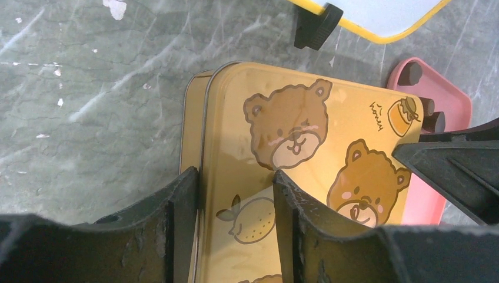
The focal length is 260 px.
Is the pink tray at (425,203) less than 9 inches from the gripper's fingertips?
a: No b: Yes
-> a
